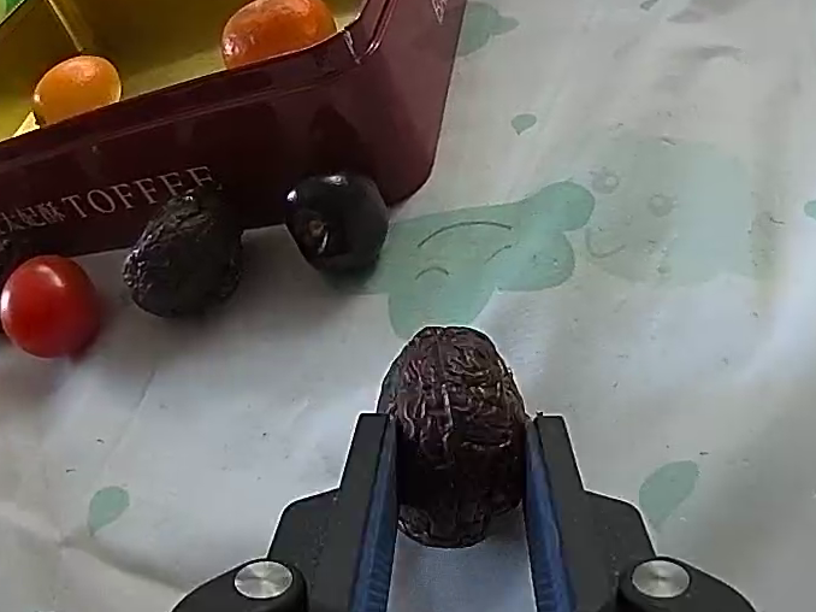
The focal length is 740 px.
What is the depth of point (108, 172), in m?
0.203
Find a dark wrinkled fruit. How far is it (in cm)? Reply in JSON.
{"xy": [455, 437], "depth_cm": 11.4}
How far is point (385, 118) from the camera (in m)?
0.188
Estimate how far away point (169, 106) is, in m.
0.183
